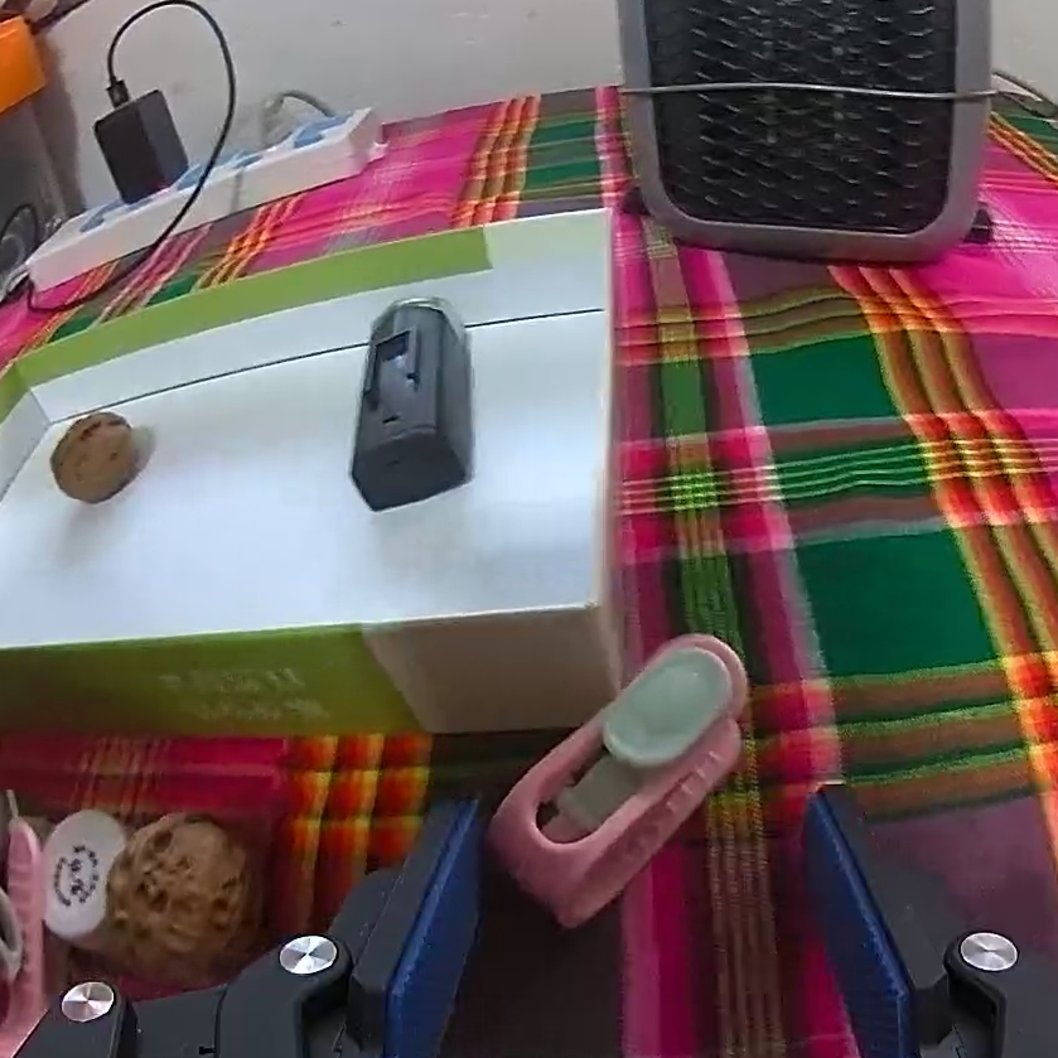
**Question:** For the grey heater to end up at the pink clip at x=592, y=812, does it shift right or left?
**Answer:** left

**Question:** Judging by depth from the camera, is the grey heater farther or closer than the pink clip?
**Answer:** farther

**Question:** For moving the pink clip to the grey heater, state the direction in the image: up or down.
**Answer:** up

**Question:** Is the width of the pink clip larger than 1.6in? True or false?
**Answer:** false

